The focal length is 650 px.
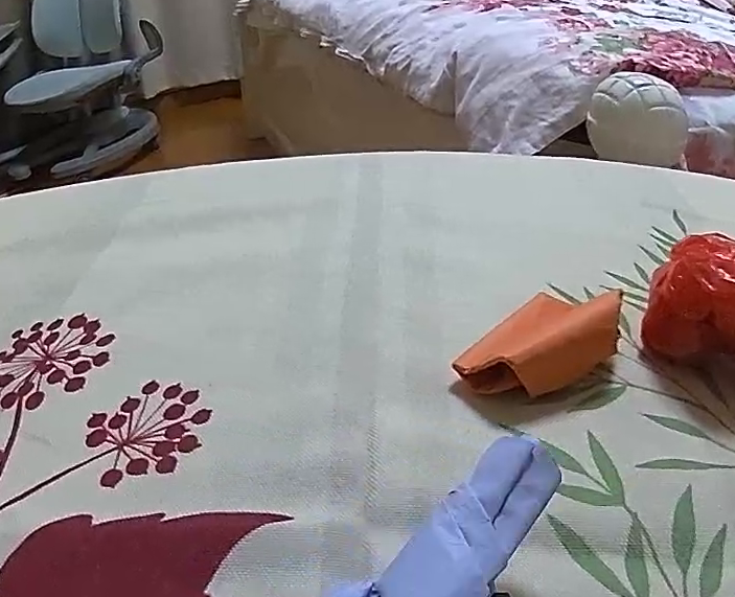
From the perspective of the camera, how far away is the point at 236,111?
262.2 centimetres

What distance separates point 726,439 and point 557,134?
1.548 ft

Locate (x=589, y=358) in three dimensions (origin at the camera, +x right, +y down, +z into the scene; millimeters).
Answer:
(68, 16, 190)

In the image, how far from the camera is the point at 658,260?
265 mm

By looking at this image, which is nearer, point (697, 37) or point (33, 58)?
point (697, 37)

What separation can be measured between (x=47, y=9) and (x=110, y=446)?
250.2cm

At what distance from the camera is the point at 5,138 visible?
2428 mm

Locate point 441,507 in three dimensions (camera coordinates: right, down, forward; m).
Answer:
(0.015, 0.040, 0.119)

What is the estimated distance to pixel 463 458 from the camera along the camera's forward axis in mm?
171

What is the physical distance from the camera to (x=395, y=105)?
863 mm

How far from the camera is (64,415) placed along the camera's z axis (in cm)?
19.5

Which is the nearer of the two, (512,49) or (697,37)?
(512,49)

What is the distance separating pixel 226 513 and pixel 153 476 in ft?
0.09

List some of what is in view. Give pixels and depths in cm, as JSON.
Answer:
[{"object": "folded orange paper", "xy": [538, 345], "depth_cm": 18.2}]

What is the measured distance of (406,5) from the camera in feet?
3.08

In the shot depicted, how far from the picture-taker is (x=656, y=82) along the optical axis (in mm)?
520

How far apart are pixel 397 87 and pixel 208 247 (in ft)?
2.00

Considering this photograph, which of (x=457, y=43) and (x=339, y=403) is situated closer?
(x=339, y=403)
